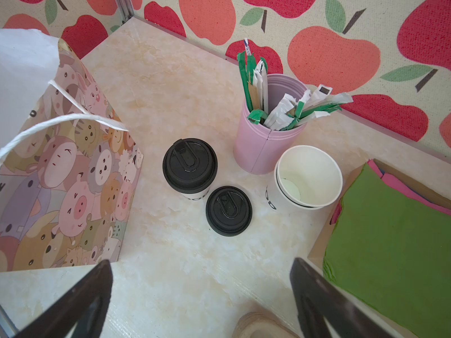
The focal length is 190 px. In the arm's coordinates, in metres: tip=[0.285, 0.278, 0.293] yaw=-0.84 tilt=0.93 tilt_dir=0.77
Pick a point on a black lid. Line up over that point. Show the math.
Black lid: pixel (229, 208)
Where the gripper would land: (207, 263)
Gap right in the image ~ 0.045 m
Gap up in the image ~ 0.087 m
Image right, in the arm's axes = (cos(yaw), sin(yaw)) = (cos(-0.84), sin(-0.84)) = (0.667, -0.745)
Image up, in the arm's axes = (-sin(yaw), cos(yaw)) = (0.745, 0.667)
Move = gap right * image right + gap up * image up = 0.045 * (0.667, -0.745) + 0.087 * (0.745, 0.667) = (0.095, 0.025) m
New position = tip + move = (0.285, 0.278) + (0.095, 0.025) = (0.380, 0.303) m
Distance to move = sqrt(0.095**2 + 0.025**2) = 0.098 m
Lined up before moving (within 0.02 m)? 0.098 >= 0.02, so no
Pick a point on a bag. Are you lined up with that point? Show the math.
Bag: pixel (44, 216)
Where the gripper would land: (207, 263)
Gap right in the image ~ -0.150 m
Gap up in the image ~ 0.041 m
Image right, in the arm's axes = (cos(yaw), sin(yaw)) = (cos(-0.84), sin(-0.84)) = (0.667, -0.745)
Image up, in the arm's axes = (-sin(yaw), cos(yaw)) = (0.745, 0.667)
Move = gap right * image right + gap up * image up = -0.150 * (0.667, -0.745) + 0.041 * (0.745, 0.667) = (-0.070, 0.139) m
New position = tip + move = (0.285, 0.278) + (-0.070, 0.139) = (0.215, 0.417) m
Distance to move = sqrt((-0.070)**2 + 0.139**2) = 0.156 m
Lined up (within 0.02 m)? 0.156 >= 0.02, so no
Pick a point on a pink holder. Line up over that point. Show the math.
Pink holder: pixel (260, 146)
Where the gripper would land: (207, 263)
Gap right in the image ~ 0.093 m
Gap up in the image ~ 0.159 m
Image right, in the arm's axes = (cos(yaw), sin(yaw)) = (cos(-0.84), sin(-0.84)) = (0.667, -0.745)
Image up, in the arm's axes = (-sin(yaw), cos(yaw)) = (0.745, 0.667)
Move = gap right * image right + gap up * image up = 0.093 * (0.667, -0.745) + 0.159 * (0.745, 0.667) = (0.180, 0.037) m
New position = tip + move = (0.285, 0.278) + (0.180, 0.037) = (0.465, 0.315) m
Distance to move = sqrt(0.180**2 + 0.037**2) = 0.184 m
Lined up before moving (within 0.02 m)? 0.184 >= 0.02, so no
